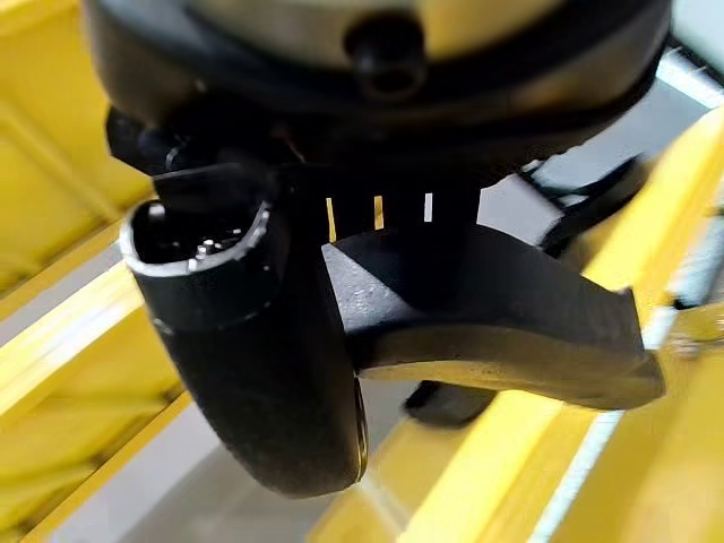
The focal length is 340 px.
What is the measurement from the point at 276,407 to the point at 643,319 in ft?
1.48

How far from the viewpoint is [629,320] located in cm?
13.9

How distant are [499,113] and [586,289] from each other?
3.74 inches

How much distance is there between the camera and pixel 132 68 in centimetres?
5.3

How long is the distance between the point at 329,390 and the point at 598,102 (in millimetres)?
77

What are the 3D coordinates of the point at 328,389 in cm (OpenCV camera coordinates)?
(-0.7, 2.3, 7.4)

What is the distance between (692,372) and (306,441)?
3.077ft

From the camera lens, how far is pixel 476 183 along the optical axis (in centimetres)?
8.7

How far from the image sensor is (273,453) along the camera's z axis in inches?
3.06

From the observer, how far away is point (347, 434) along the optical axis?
8.3cm

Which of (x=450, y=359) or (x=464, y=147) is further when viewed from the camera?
(x=450, y=359)

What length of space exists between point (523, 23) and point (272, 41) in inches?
1.46

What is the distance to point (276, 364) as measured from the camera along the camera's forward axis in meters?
0.07

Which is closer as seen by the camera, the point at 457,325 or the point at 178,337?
the point at 178,337

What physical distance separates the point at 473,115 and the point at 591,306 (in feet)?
0.33

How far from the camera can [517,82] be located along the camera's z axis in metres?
0.06

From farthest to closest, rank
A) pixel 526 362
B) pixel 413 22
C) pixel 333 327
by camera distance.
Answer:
pixel 526 362, pixel 333 327, pixel 413 22

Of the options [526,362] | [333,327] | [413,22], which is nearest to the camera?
[413,22]

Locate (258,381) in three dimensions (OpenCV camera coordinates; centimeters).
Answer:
(-2.0, 1.9, 6.5)

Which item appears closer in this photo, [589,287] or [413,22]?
[413,22]

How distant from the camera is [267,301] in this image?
5.8 centimetres

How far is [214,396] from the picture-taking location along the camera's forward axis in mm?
68

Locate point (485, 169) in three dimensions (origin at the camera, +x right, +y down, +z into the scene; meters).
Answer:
(0.028, -0.026, 0.077)
